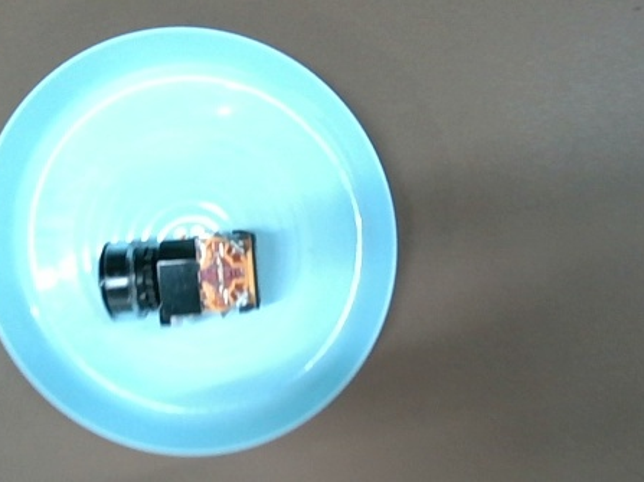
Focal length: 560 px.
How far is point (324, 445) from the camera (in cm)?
27.7
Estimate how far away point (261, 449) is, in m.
0.279
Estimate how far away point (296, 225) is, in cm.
25.5
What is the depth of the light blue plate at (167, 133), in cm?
24.6
